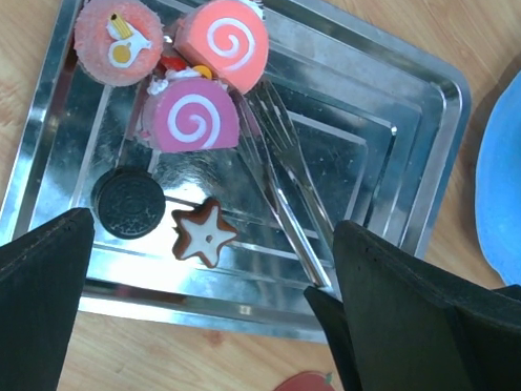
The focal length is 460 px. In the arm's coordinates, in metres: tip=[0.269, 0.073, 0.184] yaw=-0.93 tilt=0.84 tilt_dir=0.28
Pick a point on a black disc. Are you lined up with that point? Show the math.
Black disc: at (129, 199)
Spot straight below the gripper: (125, 171)
Error right in the image ≈ 0.002 m
Error up in the image ≈ -0.019 m
Image right, in the arm's axes = (cos(yaw), sin(yaw)) = (cos(-0.93), sin(-0.93)) = (0.598, -0.802)
Image up, in the arm's axes = (-sin(yaw), cos(yaw)) = (0.802, 0.598)
Move = error right * image right + error up * image up = 0.002 * (0.598, -0.802) + (-0.019) * (0.802, 0.598) = (-0.014, -0.013) m
Target = tip + move = (0.269, 0.073) + (-0.014, -0.013) = (0.255, 0.060) m
Distance to move = sqrt((-0.014)^2 + (-0.013)^2) = 0.019 m
Lined up (within 0.02 m)? 0.019 < 0.02, so yes
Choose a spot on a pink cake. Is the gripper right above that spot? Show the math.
Pink cake: at (118, 34)
Spot straight below the gripper: (125, 171)
Error right in the image ≈ -0.012 m
Error up in the image ≈ 0.080 m
Image right, in the arm's axes = (cos(yaw), sin(yaw)) = (cos(-0.93), sin(-0.93)) = (0.598, -0.802)
Image up, in the arm's axes = (-sin(yaw), cos(yaw)) = (0.802, 0.598)
Move = error right * image right + error up * image up = -0.012 * (0.598, -0.802) + 0.080 * (0.802, 0.598) = (0.057, 0.057) m
Target = tip + move = (0.269, 0.073) + (0.057, 0.057) = (0.326, 0.130) m
Distance to move = sqrt(0.057^2 + 0.057^2) = 0.081 m
Lined up (within 0.02 m)? 0.081 >= 0.02, so no
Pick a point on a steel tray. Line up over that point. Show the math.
Steel tray: at (374, 95)
Spot straight below the gripper: (125, 171)
Error right in the image ≈ 0.207 m
Error up in the image ≈ 0.058 m
Image right, in the arm's axes = (cos(yaw), sin(yaw)) = (cos(-0.93), sin(-0.93)) = (0.598, -0.802)
Image up, in the arm's axes = (-sin(yaw), cos(yaw)) = (0.802, 0.598)
Move = error right * image right + error up * image up = 0.207 * (0.598, -0.802) + 0.058 * (0.802, 0.598) = (0.170, -0.131) m
Target = tip + move = (0.269, 0.073) + (0.170, -0.131) = (0.439, -0.058) m
Distance to move = sqrt(0.170^2 + (-0.131)^2) = 0.215 m
Lined up before moving (within 0.02 m)? 0.215 >= 0.02, so no
